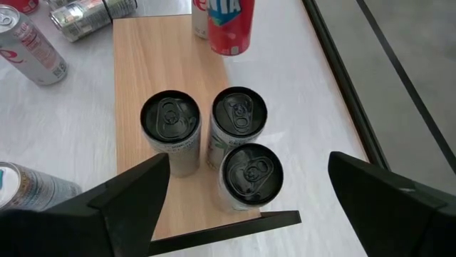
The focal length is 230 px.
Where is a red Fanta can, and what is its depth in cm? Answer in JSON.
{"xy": [230, 13], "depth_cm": 29.2}
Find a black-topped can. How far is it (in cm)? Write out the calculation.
Position in the image: (169, 111)
Opposite edges: (145, 133), (200, 133)
Span in pixels = 200 − 145 = 55 px
Physical span ≈ 5.2 cm
Distance from the camera = focal length × physical span ÷ span in pixels = 230 × 5.2 ÷ 55 = 21.7 cm
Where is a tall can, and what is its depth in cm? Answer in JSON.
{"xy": [27, 50], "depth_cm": 34.4}
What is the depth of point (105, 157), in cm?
38.6
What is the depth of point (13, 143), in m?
0.38
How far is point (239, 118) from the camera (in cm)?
22.1
